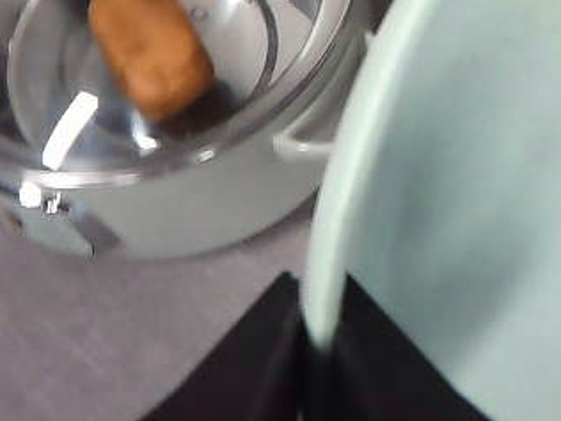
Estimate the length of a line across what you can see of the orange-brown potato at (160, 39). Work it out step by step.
Physical size ≈ 4.7 cm
Opposite edges: (110, 66), (191, 24)
Size in pixels = √((191 − 110)² + (66 − 24)²) = 91 px
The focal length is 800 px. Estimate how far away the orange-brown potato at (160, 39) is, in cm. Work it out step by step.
Distance from the camera = focal length × physical size / size in pixels = 800 × 4.7 / 91 = 41.3 cm
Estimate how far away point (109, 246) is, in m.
0.408
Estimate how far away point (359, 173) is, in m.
0.099
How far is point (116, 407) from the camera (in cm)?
43.7
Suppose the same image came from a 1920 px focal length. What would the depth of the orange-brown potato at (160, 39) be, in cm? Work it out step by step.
Distance from the camera = focal length × physical size / size in pixels = 1920 × 4.7 / 91 = 99.2 cm
